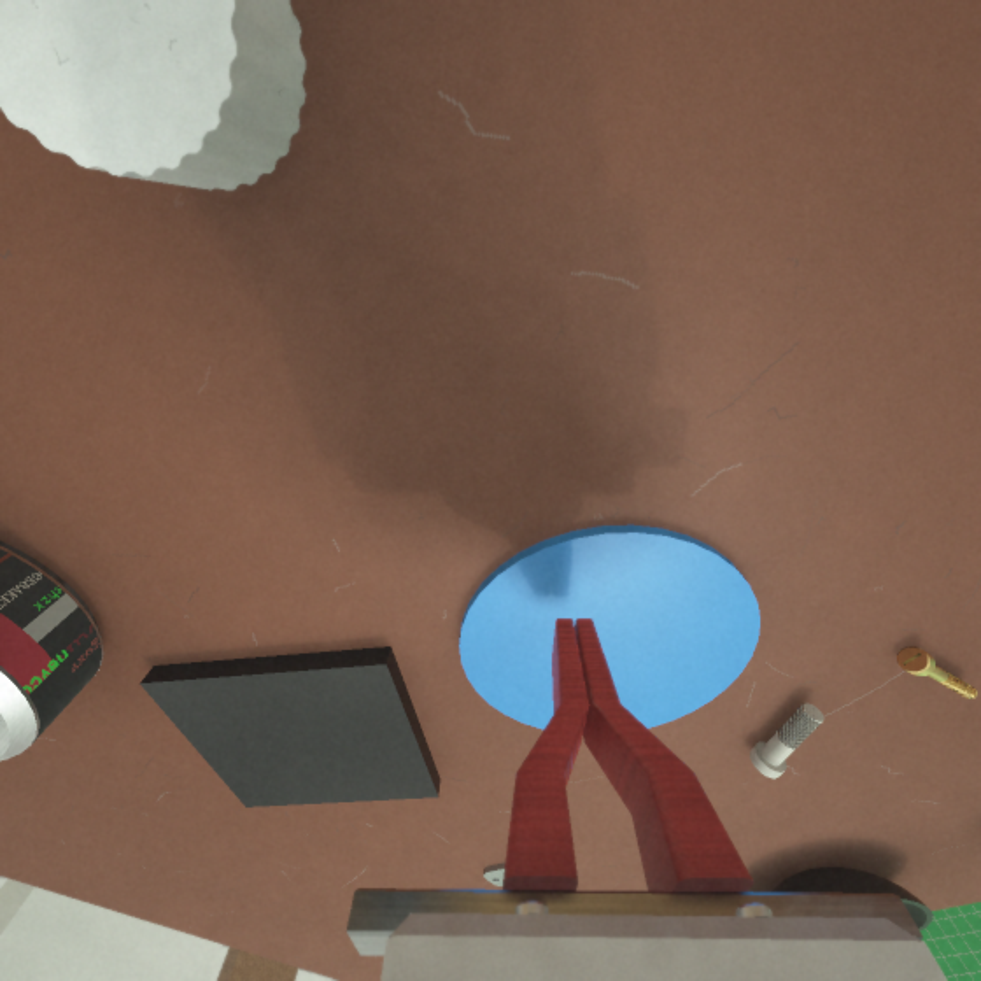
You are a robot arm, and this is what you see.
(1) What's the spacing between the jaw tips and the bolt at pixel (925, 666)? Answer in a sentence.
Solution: It measures 12.9 cm.
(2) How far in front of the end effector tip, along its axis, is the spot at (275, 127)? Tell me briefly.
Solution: 1.7 cm.
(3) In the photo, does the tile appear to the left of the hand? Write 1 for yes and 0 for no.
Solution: 1
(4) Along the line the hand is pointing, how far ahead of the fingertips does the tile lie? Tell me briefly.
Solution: 1.2 cm along the approach axis.
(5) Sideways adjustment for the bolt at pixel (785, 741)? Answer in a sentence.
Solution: It's 9.5 cm right.
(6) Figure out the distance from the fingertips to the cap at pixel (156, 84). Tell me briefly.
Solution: Approximately 14.2 cm.
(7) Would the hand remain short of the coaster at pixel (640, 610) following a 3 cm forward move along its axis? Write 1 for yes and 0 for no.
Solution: 0
